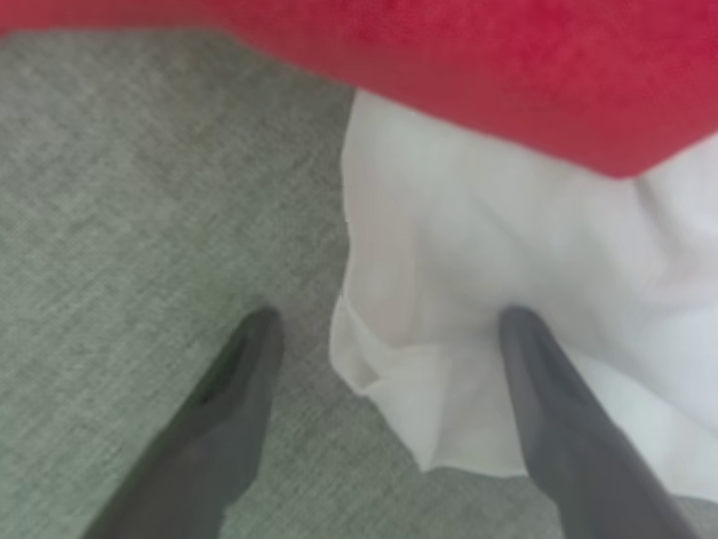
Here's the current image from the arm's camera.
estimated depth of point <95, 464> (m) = 0.093
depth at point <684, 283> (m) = 0.097
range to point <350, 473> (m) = 0.094
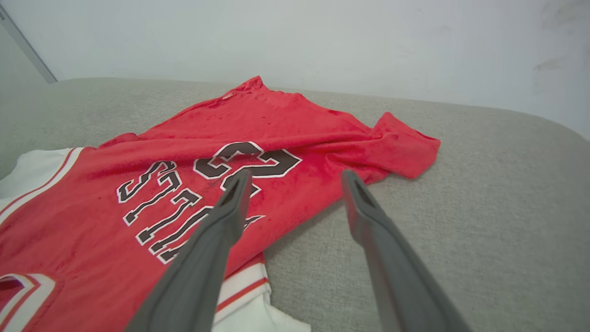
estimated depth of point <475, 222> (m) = 0.194
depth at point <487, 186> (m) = 0.220
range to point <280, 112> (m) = 0.329
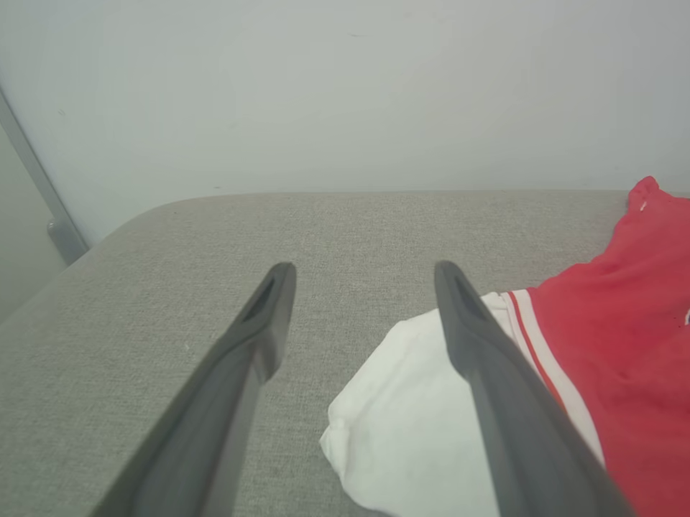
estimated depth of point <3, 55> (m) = 0.572
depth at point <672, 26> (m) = 0.406
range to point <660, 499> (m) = 0.139
